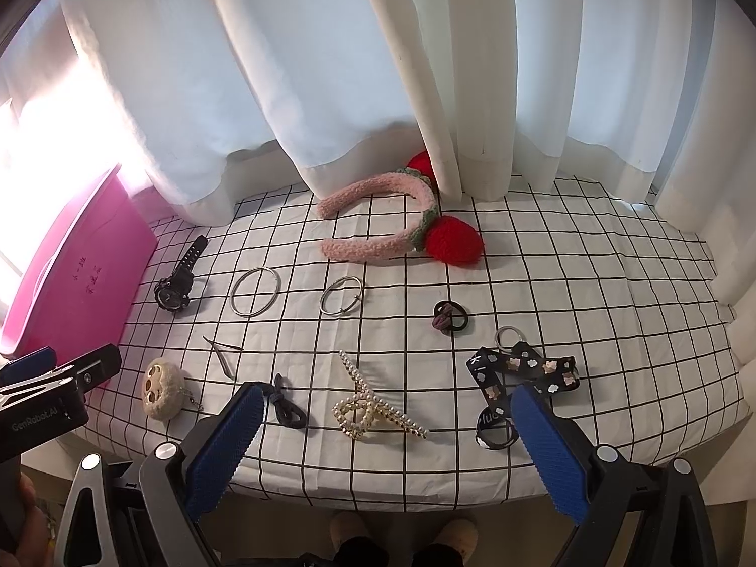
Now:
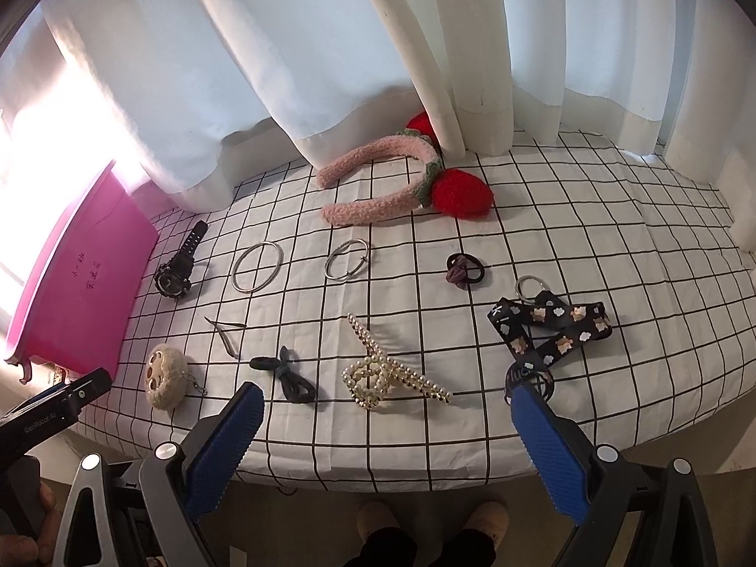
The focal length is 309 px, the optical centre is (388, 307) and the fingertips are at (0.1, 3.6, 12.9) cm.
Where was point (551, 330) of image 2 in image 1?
[524, 379]
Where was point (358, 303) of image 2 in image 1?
[350, 340]
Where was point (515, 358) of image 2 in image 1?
[488, 402]
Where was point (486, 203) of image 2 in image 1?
[476, 252]
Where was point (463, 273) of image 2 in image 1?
[448, 320]
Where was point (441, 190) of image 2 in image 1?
[435, 238]
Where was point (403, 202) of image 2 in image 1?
[398, 246]
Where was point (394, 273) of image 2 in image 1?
[384, 314]
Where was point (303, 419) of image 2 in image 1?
[293, 443]
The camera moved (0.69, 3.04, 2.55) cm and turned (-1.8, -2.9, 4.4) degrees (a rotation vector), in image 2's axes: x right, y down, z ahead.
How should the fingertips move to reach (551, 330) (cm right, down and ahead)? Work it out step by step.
Same point in image 1: (524, 379)
Lens distortion: too large to triangulate
Depth ≈ 24.3 cm
Right of the camera ≈ 14.3 cm
Down from the camera ≈ 2.1 cm
Offset = (right, down, depth) - fingertips = (14.3, 2.1, 24.3) - (0.1, 3.6, 12.9) = (14.2, -1.5, 11.4) cm
Between the fingers? no
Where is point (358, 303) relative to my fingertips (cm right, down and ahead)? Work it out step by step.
Same point in image 1: (350, 340)
Lens distortion: small
With the camera's turn undone = (350, 340) rotated by (1.8, 2.9, -4.4) degrees = (368, 332)
Shift in y = 332 - 303 = 29 px
Pixels from centre = 332 - 307 = 25 px
Depth = (focal length * move down - pixels from centre * move ahead) / shift = (309 * 3.04 - 25 * 2.55) / 29 = (939.36 - 63.75) / 29 = 875.61 / 29 = 30.2 cm
Right of the camera = (x - centre x) * depth / focal length = (358 - 388) * 30.2 / 309 = -2.9 cm
Down from the camera = (y - centre y) * depth / focal length = (303 - 307) * 30.2 / 309 = -0.4 cm
Offset = (right, down, depth) - fingertips = (-2.9, -0.4, 30.2) - (0.1, 3.6, 12.9) = (-3.0, -4.0, 17.3) cm
Between the fingers? no
